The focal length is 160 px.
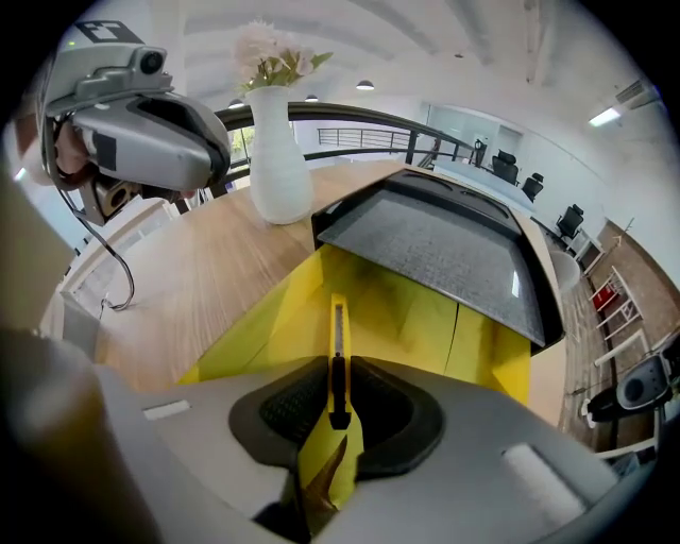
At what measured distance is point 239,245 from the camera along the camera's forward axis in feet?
0.74

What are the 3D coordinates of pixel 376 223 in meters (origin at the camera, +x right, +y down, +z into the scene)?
(0.033, -0.050, 0.143)

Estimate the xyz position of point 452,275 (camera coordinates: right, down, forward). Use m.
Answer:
(0.081, -0.002, 0.104)

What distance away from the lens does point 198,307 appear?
0.501ft

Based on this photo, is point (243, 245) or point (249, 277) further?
point (243, 245)

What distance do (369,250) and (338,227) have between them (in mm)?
37

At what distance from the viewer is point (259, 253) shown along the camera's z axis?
0.21 metres

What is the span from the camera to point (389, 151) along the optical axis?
0.93 metres

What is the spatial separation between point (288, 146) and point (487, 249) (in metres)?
0.27

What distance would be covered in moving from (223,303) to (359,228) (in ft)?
0.55

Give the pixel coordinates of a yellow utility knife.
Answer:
(336, 345)

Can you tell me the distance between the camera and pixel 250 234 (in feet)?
0.80

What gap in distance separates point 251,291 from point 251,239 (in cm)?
10.8

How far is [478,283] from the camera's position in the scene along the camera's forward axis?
3.90 inches

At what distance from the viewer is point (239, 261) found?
0.664ft

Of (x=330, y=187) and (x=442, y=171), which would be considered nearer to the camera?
(x=330, y=187)

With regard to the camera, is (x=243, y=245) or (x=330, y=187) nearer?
(x=243, y=245)

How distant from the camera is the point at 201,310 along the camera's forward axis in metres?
0.15
